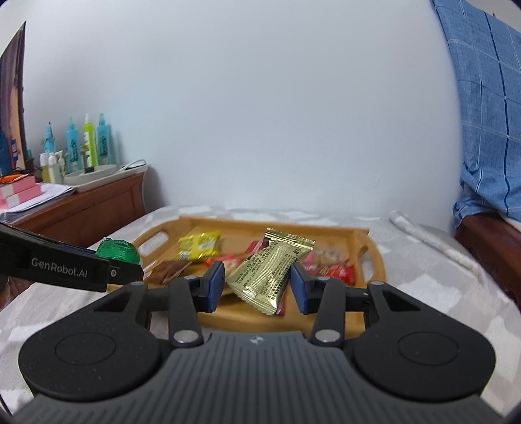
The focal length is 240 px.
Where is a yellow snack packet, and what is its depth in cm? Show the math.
Pixel: (194, 246)
Opposite edges: (178, 249), (217, 243)
Apparent size = √((217 − 178)² + (249 − 243)²) = 39 px
Real size ≈ 6.3 cm
Distance = focal length × real size / apparent size = 240 × 6.3 / 39 = 38.8 cm
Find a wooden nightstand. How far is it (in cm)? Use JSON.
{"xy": [80, 219], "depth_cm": 47.3}
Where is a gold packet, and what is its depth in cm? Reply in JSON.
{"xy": [259, 280], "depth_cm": 13.6}
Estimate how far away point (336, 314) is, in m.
0.068
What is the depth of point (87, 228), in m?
0.498
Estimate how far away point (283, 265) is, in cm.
14.6
